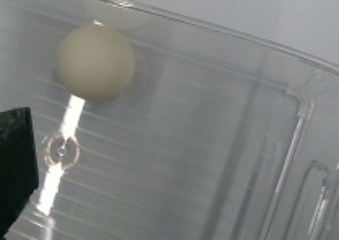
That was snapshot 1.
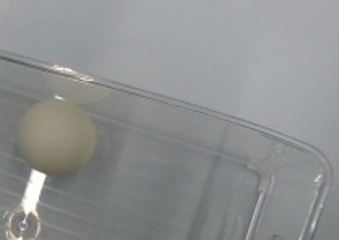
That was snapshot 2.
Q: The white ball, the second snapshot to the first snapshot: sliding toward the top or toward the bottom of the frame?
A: Toward the top.
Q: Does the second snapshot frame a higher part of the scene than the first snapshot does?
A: Yes.
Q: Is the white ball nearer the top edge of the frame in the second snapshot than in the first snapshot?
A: No.
